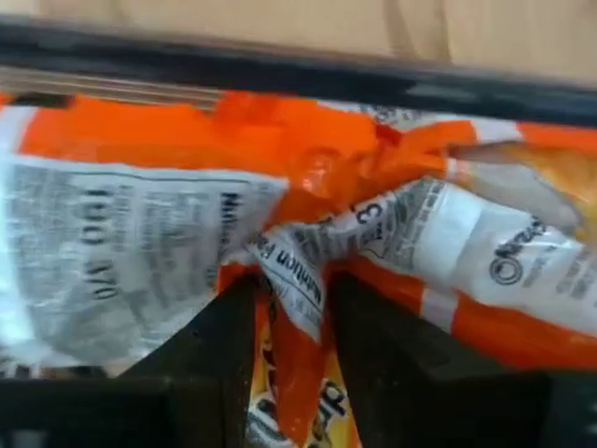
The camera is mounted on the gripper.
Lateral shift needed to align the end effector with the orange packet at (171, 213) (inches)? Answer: Just about 1.1 inches to the left.
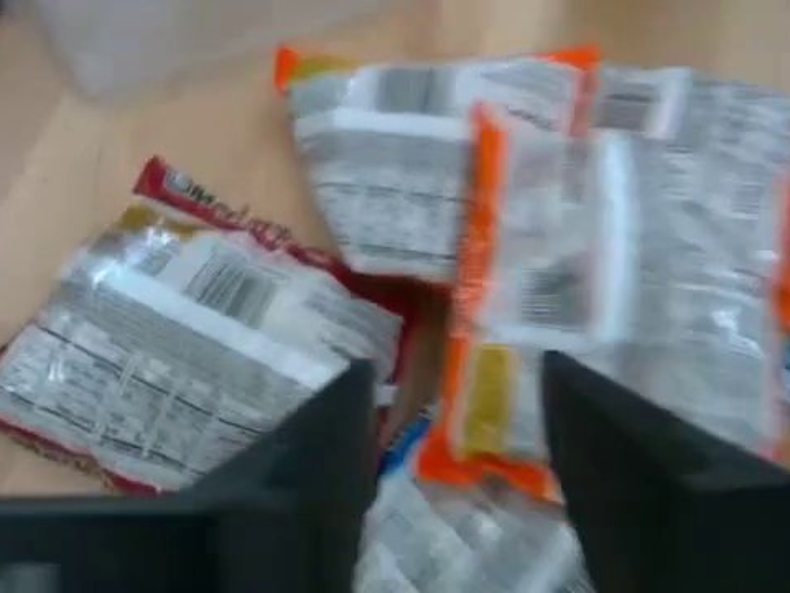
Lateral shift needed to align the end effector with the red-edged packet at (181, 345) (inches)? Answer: Just about 3.4 inches to the left.
